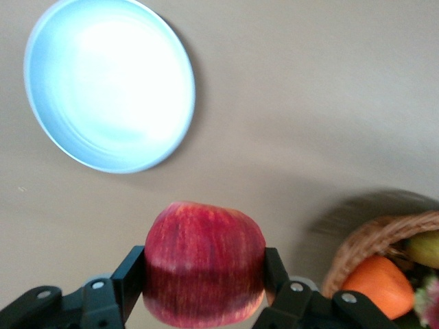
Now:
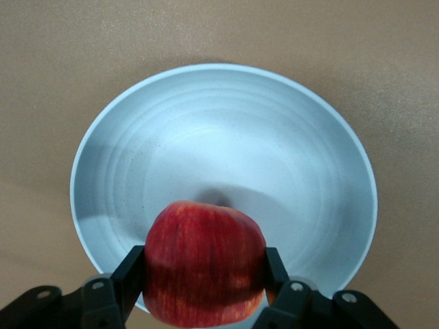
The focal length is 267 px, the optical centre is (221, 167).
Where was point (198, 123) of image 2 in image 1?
[96, 36]
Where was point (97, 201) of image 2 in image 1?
[44, 89]
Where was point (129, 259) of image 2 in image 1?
on the gripper
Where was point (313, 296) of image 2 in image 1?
on the gripper
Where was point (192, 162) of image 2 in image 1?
[97, 61]
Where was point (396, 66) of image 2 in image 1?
out of view
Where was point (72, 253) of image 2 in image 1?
[35, 137]
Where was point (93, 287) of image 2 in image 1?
on the gripper
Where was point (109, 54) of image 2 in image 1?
[44, 0]
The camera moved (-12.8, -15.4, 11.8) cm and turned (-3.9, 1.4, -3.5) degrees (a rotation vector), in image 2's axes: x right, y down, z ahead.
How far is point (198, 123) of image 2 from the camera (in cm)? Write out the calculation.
Match in image 1: (96, 36)
Lens distortion: small
With the camera's turn undone = (96, 36) rotated by (3.9, -1.4, 3.5) degrees = (92, 3)
Disparity in y = 3 − 123 = -120 px
Pixels from centre = 3 − 167 = -164 px
Depth = (focal length × move down − pixels from centre × move ahead) / disparity = (267 × (-15.4) − (-164) × 11.8) / (-120) = (-4111.8 − (-1935.2)) / (-120) = -2176.6 / (-120) = 18.1 cm
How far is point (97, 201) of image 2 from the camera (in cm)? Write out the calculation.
Match in image 1: (44, 89)
Lens distortion: small
With the camera's turn undone = (44, 89) rotated by (3.9, -1.4, 3.5) degrees = (36, 56)
Disparity in y = 56 − 201 = -145 px
Pixels from centre = 56 − 167 = -111 px
Depth = (focal length × move down − pixels from centre × move ahead) / disparity = (267 × (-15.4) − (-111) × 11.8) / (-145) = (-4111.8 − (-1309.8)) / (-145) = -2802 / (-145) = 19.3 cm
